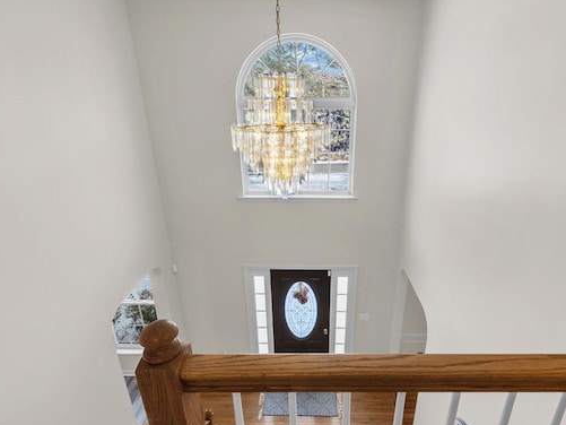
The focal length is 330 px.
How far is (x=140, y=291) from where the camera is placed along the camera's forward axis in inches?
188

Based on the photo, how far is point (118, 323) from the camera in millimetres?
5026

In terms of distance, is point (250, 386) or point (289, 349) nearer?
point (250, 386)

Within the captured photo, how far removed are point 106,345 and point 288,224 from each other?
2.33 metres

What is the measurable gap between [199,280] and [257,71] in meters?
2.84

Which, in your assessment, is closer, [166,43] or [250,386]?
[250,386]

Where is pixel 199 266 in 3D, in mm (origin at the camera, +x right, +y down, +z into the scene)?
(-1123, 739, 4681)

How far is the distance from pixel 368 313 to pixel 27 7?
4693 millimetres

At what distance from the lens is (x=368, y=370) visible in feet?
2.07

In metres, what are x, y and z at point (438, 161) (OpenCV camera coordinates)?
(1.37, -0.45, 2.82)

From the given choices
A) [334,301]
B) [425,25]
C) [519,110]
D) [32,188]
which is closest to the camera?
[519,110]

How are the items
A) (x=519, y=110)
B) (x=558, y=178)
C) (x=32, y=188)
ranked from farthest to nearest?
(x=32, y=188) → (x=519, y=110) → (x=558, y=178)

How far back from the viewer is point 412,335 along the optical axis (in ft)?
15.7

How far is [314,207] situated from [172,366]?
3.72m

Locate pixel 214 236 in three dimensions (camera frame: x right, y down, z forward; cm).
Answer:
(-89, 33, 451)

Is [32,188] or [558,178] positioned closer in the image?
[558,178]

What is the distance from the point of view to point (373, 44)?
3.57m

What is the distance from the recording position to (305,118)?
243 centimetres

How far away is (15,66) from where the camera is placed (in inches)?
88.4

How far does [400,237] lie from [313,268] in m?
1.25

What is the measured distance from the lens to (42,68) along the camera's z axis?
246 cm

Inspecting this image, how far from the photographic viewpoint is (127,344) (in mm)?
5044

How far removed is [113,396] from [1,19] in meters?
2.91
